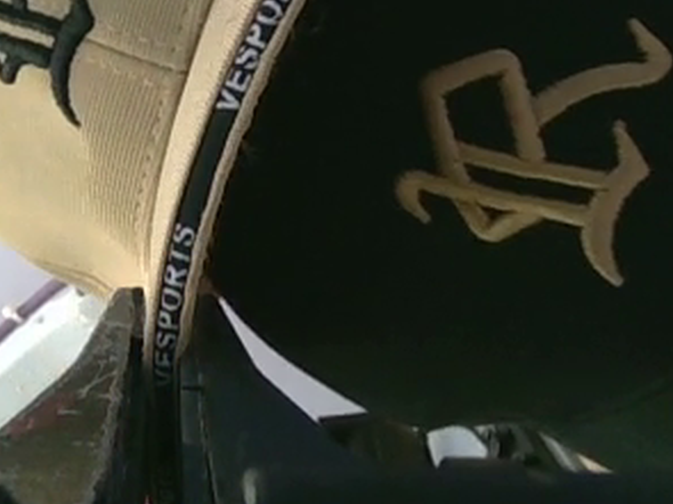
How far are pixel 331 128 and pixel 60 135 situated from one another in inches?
2.04

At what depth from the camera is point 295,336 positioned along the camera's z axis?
7.28 inches

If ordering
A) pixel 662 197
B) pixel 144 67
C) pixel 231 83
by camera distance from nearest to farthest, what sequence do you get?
pixel 231 83 < pixel 144 67 < pixel 662 197

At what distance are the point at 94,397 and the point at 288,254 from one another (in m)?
0.083

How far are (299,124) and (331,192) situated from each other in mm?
14

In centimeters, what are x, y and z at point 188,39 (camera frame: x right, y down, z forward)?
(-2.0, -2.8, 11.7)

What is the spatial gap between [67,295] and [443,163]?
362 mm

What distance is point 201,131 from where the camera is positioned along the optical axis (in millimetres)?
102

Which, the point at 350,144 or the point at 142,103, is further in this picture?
the point at 350,144

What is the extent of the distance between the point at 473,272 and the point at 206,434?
0.093m

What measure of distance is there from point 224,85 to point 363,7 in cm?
6.7

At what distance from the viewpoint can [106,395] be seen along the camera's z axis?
97 mm

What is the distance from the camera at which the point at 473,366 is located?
0.602 feet

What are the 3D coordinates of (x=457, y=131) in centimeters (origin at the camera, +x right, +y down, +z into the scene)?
(2.1, -2.2, 16.2)

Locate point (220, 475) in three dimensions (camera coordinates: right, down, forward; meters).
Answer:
(-0.010, 0.019, 0.078)

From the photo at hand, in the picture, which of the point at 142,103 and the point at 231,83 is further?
the point at 142,103

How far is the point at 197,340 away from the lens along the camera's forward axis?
0.118m

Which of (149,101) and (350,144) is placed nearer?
(149,101)

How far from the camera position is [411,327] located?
180 millimetres

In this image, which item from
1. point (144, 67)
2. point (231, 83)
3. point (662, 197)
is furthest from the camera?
point (662, 197)

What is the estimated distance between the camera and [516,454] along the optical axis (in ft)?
2.040

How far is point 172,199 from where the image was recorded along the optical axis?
4.21 inches

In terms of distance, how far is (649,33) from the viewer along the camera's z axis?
0.160 m
